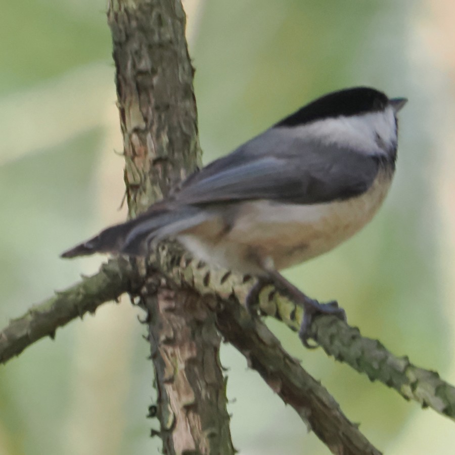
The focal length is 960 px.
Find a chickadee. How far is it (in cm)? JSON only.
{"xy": [277, 193], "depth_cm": 28.9}
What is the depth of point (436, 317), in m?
0.351
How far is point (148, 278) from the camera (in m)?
0.295
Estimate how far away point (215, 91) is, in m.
0.367
